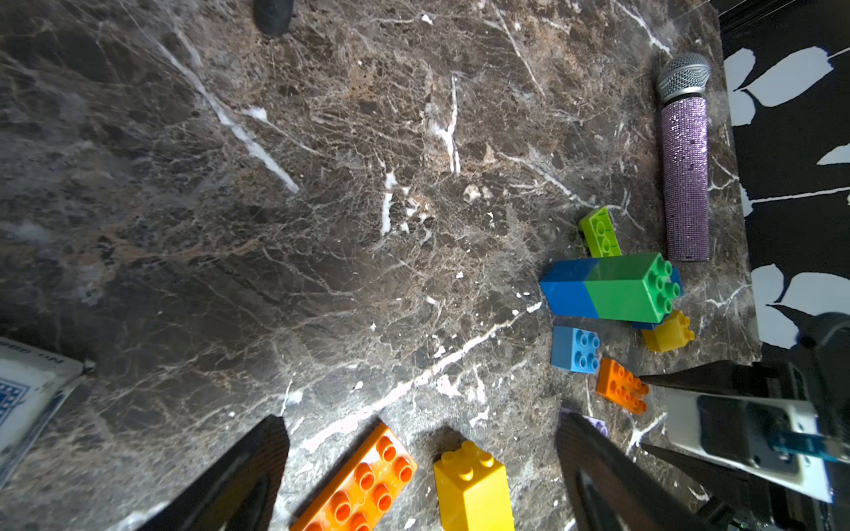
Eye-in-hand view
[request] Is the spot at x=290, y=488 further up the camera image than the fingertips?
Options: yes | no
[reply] no
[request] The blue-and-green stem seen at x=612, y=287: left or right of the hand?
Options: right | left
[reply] right
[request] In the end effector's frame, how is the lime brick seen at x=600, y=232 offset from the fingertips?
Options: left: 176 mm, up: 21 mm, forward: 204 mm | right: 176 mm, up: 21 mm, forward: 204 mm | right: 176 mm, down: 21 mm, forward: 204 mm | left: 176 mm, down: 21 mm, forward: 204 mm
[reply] right: 176 mm, down: 21 mm, forward: 204 mm
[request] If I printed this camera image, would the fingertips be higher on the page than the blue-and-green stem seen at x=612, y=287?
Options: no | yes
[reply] no
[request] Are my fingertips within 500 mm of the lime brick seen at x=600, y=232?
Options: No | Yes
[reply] Yes
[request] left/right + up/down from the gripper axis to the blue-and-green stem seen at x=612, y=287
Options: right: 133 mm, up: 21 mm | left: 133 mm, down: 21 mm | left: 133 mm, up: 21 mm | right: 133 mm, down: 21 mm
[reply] right: 133 mm, down: 21 mm
